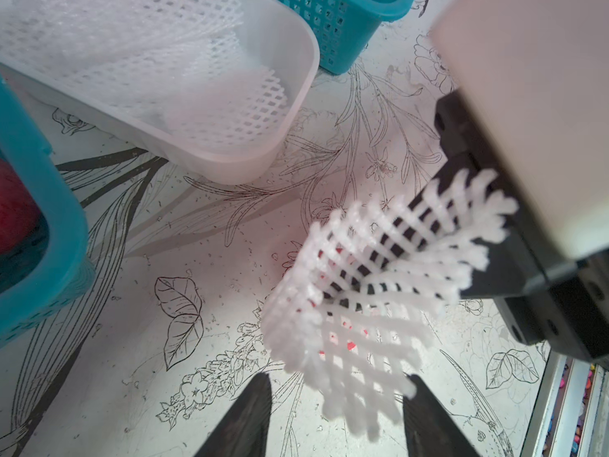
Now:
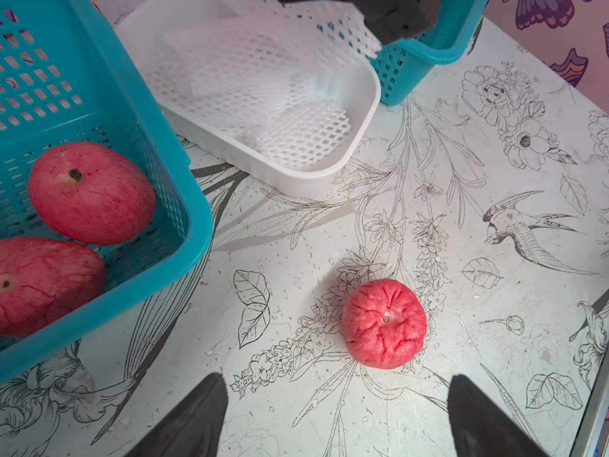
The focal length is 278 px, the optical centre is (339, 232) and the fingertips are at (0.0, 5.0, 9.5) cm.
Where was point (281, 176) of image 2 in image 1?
[201, 161]
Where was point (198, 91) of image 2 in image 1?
[77, 54]
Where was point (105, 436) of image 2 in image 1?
out of view
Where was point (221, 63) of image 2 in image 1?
[102, 16]
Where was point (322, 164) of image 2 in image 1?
[255, 144]
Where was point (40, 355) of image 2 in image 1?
out of view
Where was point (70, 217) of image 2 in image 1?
out of view
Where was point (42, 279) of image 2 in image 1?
out of view
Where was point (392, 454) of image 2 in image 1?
out of view
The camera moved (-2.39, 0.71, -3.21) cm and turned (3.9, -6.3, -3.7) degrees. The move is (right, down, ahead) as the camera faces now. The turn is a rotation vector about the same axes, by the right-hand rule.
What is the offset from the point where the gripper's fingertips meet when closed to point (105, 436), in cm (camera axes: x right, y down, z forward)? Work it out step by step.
Same point in image 1: out of view, so can't triangulate
Depth by eye ~ 21.0 cm
Right of the camera ~ -17.7 cm
Down from the camera ~ 14.5 cm
Offset = (right, down, depth) - fingertips = (-17.7, 14.5, 21.0) - (0.0, 5.0, 9.5) = (-17.7, 9.5, 11.5) cm
Would closing now pinch that exact spot? no
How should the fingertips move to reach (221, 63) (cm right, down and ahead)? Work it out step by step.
Same point in image 1: (102, 16)
Lens distortion: small
Corrected for the turn = (102, 16) rotated by (-3.9, 6.3, 3.7) degrees = (171, 48)
Shift in x = 171 - 221 = -50 px
Pixels from centre = 171 - 339 = -168 px
Depth = (focal length * move right - pixels from centre * move ahead) / shift = (278 * (-2.39) - (-168) * (-3.21)) / (-50) = (-664.42 - 539.28) / (-50) = -1203.7 / (-50) = 24.1 cm
Right of the camera ~ -10.2 cm
Down from the camera ~ -13.8 cm
Offset = (right, down, depth) - fingertips = (-10.2, -13.8, 24.1) - (0.0, 5.0, 9.5) = (-10.2, -18.8, 14.6) cm
Would closing now pinch that exact spot? no
